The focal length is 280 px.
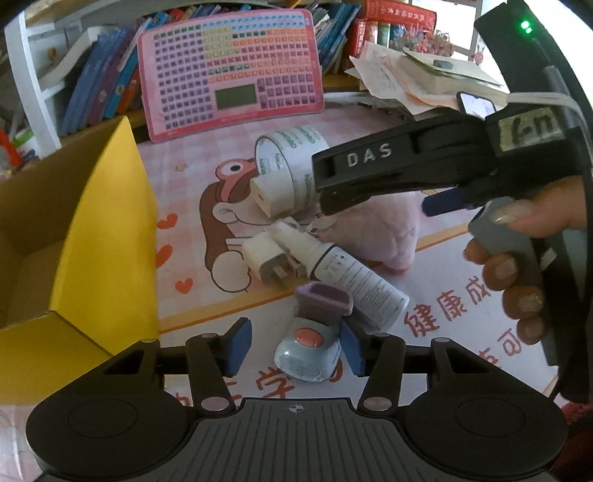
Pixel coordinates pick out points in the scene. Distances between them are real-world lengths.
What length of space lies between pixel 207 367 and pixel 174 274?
0.177 metres

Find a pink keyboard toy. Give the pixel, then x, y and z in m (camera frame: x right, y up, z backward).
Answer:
[229, 74], at (-0.115, 0.306, -0.384)

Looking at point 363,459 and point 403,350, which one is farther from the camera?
point 403,350

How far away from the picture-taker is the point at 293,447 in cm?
4.6

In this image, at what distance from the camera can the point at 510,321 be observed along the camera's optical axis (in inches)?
7.75

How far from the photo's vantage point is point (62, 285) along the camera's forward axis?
84 mm

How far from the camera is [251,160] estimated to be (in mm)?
350

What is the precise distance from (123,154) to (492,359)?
0.355m

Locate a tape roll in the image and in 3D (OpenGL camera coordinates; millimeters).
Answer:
(292,166), at (-4, 73, -220)

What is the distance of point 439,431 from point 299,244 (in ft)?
0.567

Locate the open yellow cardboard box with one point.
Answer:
(107, 230)

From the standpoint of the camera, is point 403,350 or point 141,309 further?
point 141,309

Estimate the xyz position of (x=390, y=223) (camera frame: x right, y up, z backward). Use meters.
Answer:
(0.067, 0.023, -0.192)

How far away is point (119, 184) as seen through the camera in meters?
0.176

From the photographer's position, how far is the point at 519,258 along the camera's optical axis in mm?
102

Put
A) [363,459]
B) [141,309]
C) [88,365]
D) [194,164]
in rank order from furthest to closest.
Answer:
[194,164] > [141,309] > [88,365] > [363,459]

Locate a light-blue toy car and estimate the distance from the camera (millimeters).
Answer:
[309, 347], 154 millimeters

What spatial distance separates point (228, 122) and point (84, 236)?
37.5 centimetres

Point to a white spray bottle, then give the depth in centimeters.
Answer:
[348,271], 18.9 centimeters

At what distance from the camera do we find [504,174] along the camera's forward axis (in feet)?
0.291

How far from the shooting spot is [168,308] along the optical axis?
21.0cm

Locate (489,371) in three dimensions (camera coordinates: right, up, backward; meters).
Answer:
(0.058, -0.035, -0.064)
